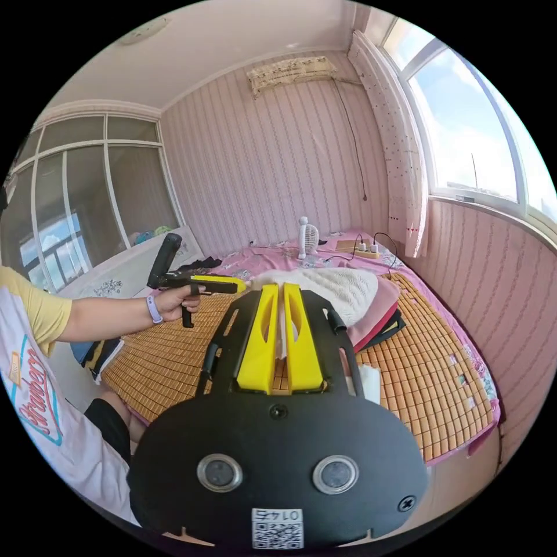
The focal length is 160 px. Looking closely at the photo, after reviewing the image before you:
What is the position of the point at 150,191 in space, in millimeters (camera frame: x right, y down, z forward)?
(-1891, -1346, 1703)

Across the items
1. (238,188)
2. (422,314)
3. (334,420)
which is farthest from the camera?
(238,188)

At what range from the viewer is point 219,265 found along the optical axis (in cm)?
163.9

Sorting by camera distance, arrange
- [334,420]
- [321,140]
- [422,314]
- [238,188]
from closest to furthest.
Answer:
[334,420] < [422,314] < [321,140] < [238,188]

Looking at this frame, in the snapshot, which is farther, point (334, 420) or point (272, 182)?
point (272, 182)

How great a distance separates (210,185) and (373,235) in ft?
6.79

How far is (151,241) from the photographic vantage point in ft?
4.77

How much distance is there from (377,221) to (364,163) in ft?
2.18

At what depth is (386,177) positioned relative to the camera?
1314 millimetres

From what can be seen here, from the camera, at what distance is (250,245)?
2.04 m

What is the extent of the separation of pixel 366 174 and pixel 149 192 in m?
2.88

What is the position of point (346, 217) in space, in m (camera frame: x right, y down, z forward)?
(0.755, -0.746, 1.666)

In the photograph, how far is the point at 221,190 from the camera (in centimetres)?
172.9

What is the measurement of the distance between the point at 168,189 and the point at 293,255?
6.469ft

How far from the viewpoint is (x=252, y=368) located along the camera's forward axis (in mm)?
62

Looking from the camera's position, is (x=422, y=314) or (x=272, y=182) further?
(x=272, y=182)

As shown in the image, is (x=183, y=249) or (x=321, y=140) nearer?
(x=321, y=140)

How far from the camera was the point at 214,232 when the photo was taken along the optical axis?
2029 mm

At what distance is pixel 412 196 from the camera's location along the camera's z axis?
2.890 ft

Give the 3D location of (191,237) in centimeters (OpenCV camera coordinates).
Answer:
(-123.8, -65.9, 204.3)

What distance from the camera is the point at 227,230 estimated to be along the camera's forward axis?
198.5 centimetres

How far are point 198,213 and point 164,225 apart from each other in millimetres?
588

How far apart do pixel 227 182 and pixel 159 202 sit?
43.33 inches
